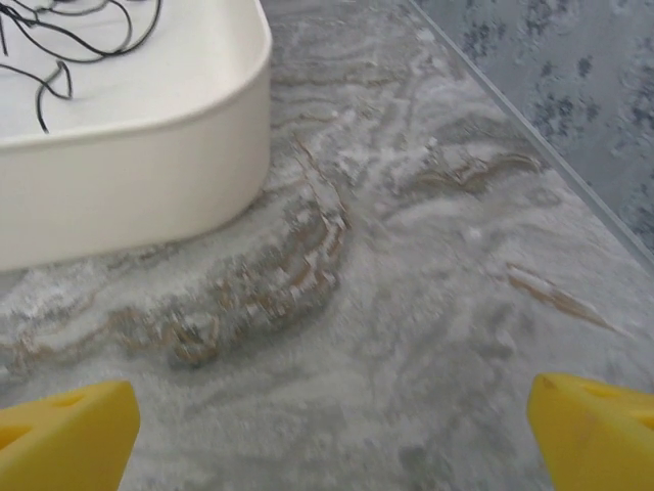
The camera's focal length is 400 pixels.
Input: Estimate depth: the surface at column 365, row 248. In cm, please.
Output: 19.4 centimetres
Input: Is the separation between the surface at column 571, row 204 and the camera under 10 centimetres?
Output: no
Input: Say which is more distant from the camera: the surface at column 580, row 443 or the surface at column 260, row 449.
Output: the surface at column 260, row 449
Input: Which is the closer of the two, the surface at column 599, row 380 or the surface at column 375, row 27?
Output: the surface at column 599, row 380
